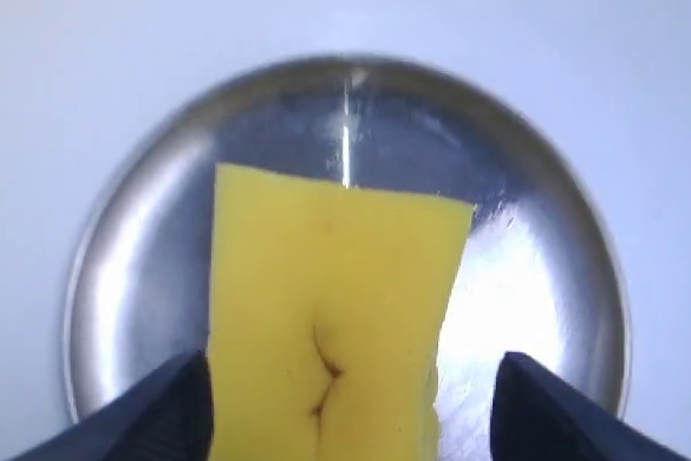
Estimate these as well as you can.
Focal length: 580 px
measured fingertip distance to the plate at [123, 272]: 206 millimeters.
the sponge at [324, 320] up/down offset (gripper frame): Down 33 millimeters.
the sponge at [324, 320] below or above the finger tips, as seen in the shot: Above.
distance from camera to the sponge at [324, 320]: 238 millimeters.
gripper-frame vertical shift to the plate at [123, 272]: Down 34 millimeters.
